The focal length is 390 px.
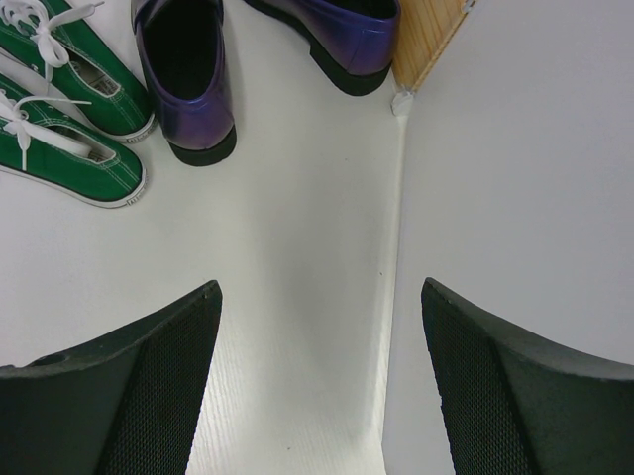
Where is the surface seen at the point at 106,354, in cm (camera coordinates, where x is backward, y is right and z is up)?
(-8.0, -4.5, -2.4)

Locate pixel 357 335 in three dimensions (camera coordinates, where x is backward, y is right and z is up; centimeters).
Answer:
(-41.5, 3.7, -10.3)

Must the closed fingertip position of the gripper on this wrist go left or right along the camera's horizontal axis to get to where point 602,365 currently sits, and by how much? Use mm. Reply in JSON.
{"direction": "right", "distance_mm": 53}

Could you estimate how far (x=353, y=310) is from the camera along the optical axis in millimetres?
419

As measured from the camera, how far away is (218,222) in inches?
16.31

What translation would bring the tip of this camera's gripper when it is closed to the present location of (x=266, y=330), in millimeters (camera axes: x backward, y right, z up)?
(-252, -56, -75)

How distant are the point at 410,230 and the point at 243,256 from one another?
18.2 centimetres

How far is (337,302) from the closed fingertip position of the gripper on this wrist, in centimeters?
27.4

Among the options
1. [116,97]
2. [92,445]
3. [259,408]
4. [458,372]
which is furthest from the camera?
[259,408]

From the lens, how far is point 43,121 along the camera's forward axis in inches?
13.52

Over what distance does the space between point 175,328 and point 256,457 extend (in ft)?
1.093

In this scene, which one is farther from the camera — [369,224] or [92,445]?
[369,224]

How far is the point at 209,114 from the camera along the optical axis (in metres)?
0.349

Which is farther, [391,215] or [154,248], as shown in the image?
[391,215]

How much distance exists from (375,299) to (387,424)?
12.9cm

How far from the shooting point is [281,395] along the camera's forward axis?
15.40 inches

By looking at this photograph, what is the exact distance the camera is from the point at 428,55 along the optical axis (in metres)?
0.394

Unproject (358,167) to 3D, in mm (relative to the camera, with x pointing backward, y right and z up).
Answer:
(-452, 41, 83)

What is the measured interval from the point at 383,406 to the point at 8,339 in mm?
371

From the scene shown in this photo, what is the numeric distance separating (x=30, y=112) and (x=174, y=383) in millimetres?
358

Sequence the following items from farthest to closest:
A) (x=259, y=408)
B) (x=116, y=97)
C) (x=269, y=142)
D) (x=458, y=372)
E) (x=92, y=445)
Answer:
(x=269, y=142)
(x=259, y=408)
(x=116, y=97)
(x=458, y=372)
(x=92, y=445)

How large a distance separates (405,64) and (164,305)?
372 mm

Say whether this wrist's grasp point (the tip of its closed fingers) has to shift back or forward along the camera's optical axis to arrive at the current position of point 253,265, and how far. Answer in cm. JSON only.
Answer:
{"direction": "forward", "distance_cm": 26.2}

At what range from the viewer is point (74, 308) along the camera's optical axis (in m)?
0.375

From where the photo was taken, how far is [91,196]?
1.225ft

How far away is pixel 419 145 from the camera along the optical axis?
417 mm

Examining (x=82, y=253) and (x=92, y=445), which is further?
(x=82, y=253)
